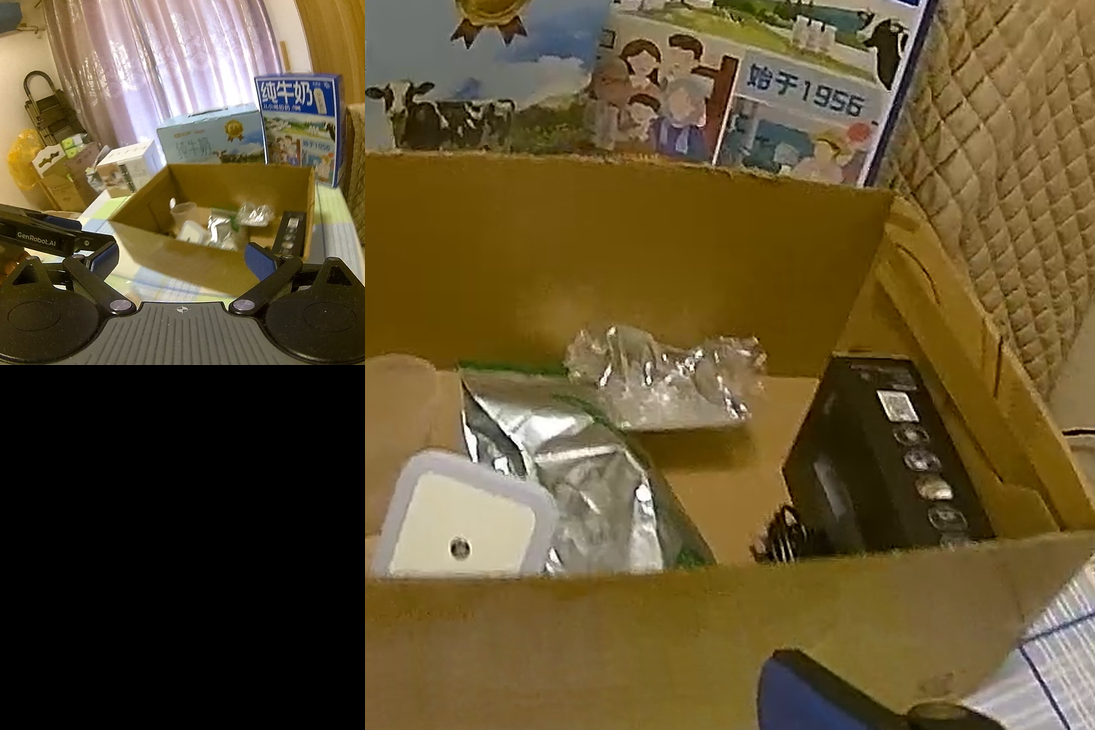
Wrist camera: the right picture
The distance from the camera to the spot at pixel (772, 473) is 46 centimetres.
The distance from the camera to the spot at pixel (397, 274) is 40 centimetres.
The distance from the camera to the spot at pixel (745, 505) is 44 centimetres.
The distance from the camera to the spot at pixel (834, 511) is 41 centimetres.
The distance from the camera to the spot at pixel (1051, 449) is 34 centimetres.
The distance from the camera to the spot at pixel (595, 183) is 40 centimetres.
